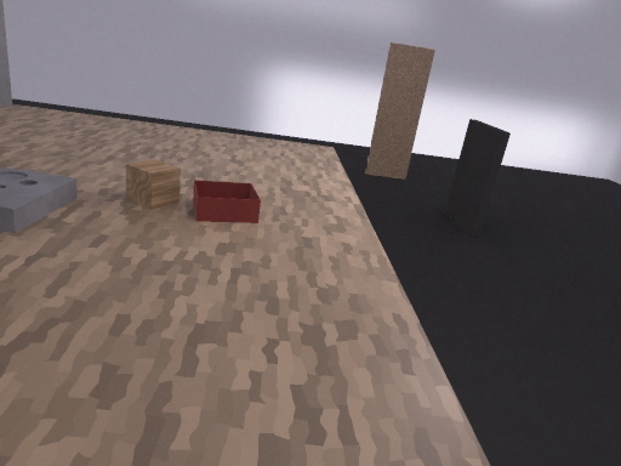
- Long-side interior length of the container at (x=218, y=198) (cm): 10
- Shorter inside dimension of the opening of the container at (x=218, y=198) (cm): 9
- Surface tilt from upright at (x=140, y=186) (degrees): 0
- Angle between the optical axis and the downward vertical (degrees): 68
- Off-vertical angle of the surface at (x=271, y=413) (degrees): 90
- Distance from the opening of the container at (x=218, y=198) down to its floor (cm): 4
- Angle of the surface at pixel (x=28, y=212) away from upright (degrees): 0
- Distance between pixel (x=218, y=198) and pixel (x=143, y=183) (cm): 14
